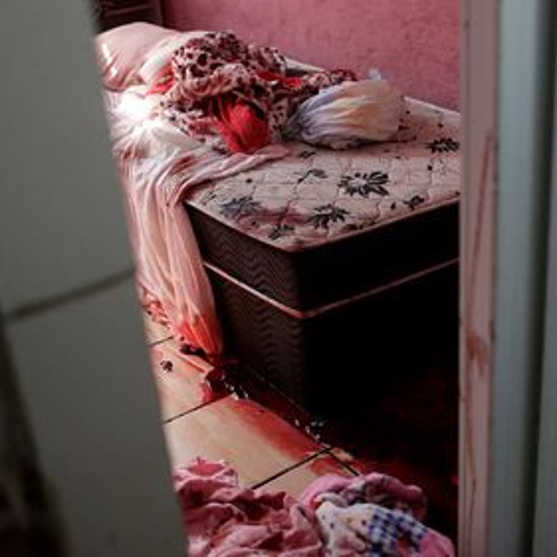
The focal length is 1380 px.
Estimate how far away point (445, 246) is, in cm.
445.0
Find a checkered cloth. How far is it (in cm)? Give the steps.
Position in the image: (393, 532)
Edge pixels: (367, 534), (427, 528)
Apparent span = sqrt((427 - 367)**2 + (534 - 528)**2) = 60 px
Physical span ~ 15.8 cm
Distance from the camera = focal length * physical span / apparent span = 1380 * 15.8 / 60 = 363.4 cm
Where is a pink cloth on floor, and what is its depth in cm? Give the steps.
Position in the image: (240, 516)
Edge pixels: (175, 486), (322, 548)
Apparent span = sqrt((322 - 175)**2 + (548 - 486)**2) = 160 px
Physical span ~ 43.1 cm
Distance from the camera = focal length * physical span / apparent span = 1380 * 43.1 / 160 = 371.7 cm
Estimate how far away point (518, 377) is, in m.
3.201
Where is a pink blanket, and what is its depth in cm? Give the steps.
Position in the image: (165, 215)
Edge pixels: (141, 90), (195, 347)
Apparent span = sqrt((195 - 141)**2 + (347 - 90)**2) = 263 px
Physical span ~ 90.0 cm
Distance from the camera = focal length * physical span / apparent span = 1380 * 90.0 / 263 = 472.2 cm
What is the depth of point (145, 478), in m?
2.549
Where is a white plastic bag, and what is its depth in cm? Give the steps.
Position in the image: (349, 113)
Edge pixels: (290, 127), (403, 104)
Apparent span = sqrt((403 - 290)**2 + (127 - 104)**2) = 115 px
Physical span ~ 40.5 cm
Distance from the camera = focal length * physical span / apparent span = 1380 * 40.5 / 115 = 486.0 cm
